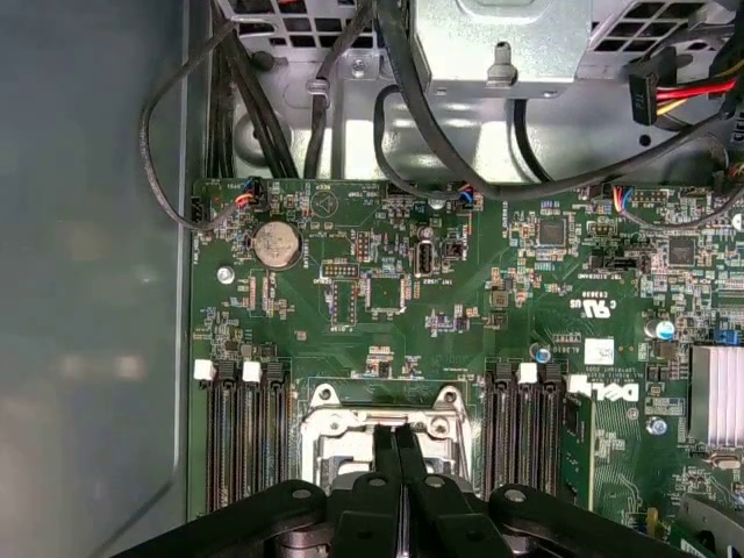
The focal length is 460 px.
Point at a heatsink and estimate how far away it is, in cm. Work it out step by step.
Pixel: (716, 401)
Endpoints: (716, 347), (716, 445)
Span in pixels = 445 - 347 = 98 px
True span ≈ 4.3 cm
Distance = focal length * true span / span in pixels = 460 * 4.3 / 98 = 20.2 cm
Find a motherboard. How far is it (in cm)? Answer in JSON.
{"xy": [551, 342], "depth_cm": 20.9}
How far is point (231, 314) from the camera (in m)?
0.21
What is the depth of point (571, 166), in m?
0.22
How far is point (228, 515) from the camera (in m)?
0.10
